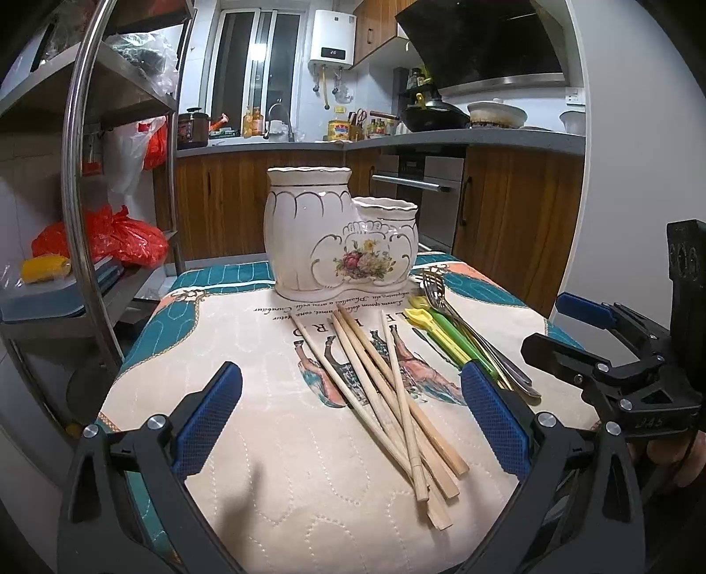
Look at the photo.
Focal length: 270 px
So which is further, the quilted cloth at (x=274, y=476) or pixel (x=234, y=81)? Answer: pixel (x=234, y=81)
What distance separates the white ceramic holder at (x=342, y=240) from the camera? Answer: roughly 25.5 centimeters
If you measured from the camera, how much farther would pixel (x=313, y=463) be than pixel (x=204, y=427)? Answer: roughly 4.6 centimeters
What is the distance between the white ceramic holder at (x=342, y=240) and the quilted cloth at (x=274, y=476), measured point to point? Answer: roughly 20.5 centimeters
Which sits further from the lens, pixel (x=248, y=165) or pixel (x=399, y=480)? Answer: pixel (x=248, y=165)
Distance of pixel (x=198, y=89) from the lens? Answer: roughly 135.0 centimeters
